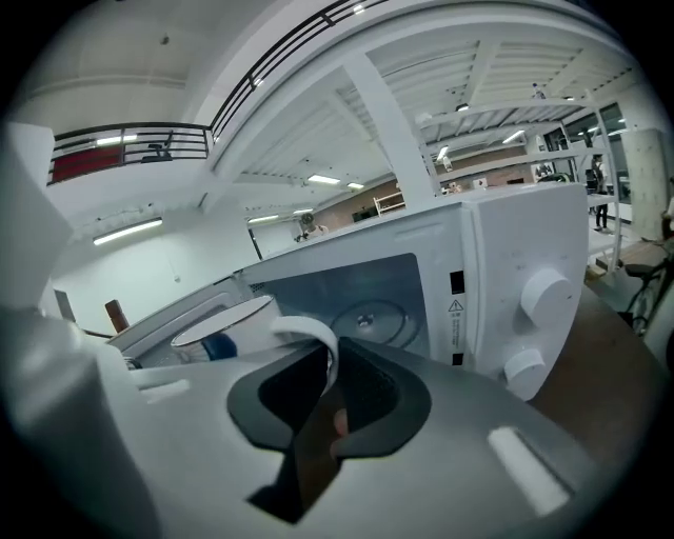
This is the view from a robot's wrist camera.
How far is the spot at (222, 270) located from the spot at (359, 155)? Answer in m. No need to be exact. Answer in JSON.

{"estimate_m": 3.9}

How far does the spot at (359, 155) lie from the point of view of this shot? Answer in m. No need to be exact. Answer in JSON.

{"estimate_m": 3.2}

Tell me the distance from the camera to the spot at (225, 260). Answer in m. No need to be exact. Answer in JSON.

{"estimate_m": 2.9}

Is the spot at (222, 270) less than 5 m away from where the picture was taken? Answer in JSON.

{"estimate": true}

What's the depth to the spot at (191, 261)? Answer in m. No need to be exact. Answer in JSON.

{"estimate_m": 2.4}

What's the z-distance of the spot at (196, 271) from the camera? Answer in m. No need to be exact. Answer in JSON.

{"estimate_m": 2.4}

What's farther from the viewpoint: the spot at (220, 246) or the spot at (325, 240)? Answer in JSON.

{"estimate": "spot at (220, 246)"}

